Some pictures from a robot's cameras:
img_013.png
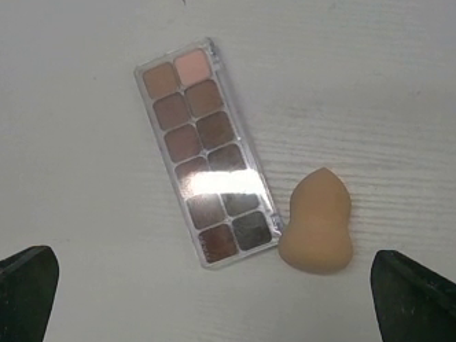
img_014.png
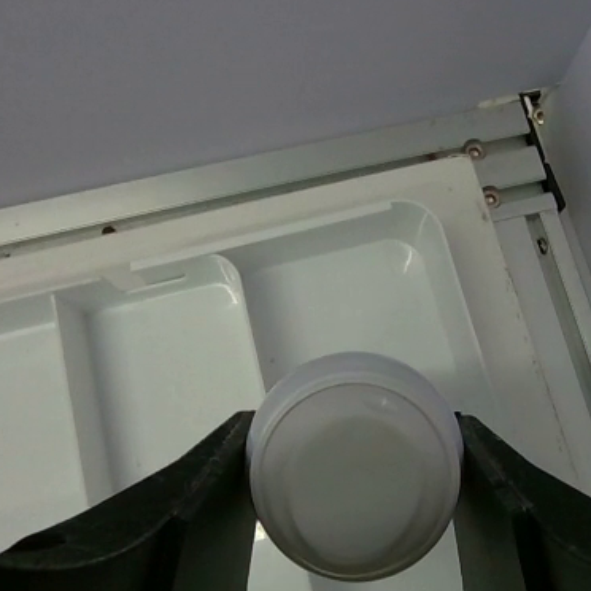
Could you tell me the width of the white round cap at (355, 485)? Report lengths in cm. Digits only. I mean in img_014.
3.8
